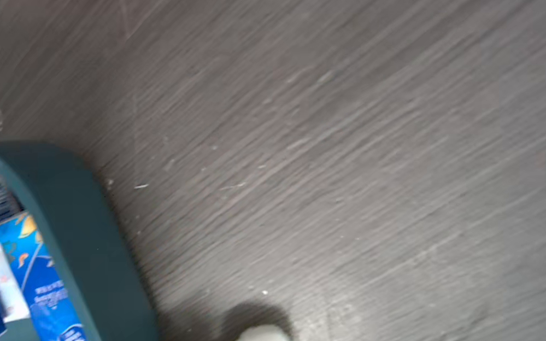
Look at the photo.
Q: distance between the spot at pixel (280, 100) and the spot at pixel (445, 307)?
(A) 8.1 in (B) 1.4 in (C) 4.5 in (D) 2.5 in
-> C
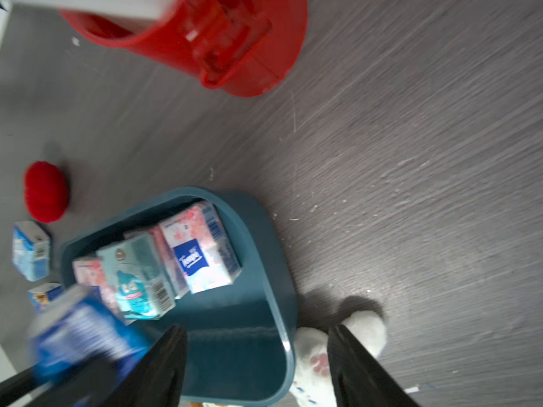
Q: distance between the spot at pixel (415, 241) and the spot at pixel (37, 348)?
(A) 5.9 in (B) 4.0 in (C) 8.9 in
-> C
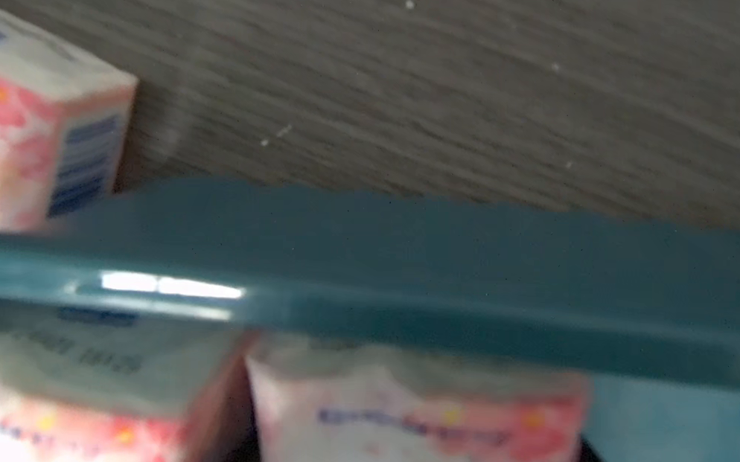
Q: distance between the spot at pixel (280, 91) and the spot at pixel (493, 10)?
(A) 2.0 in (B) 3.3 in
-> A
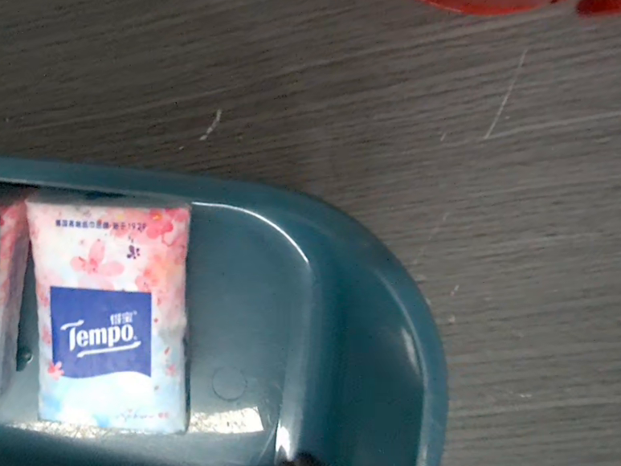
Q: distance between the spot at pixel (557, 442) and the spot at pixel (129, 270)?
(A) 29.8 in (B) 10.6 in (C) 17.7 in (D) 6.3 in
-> D
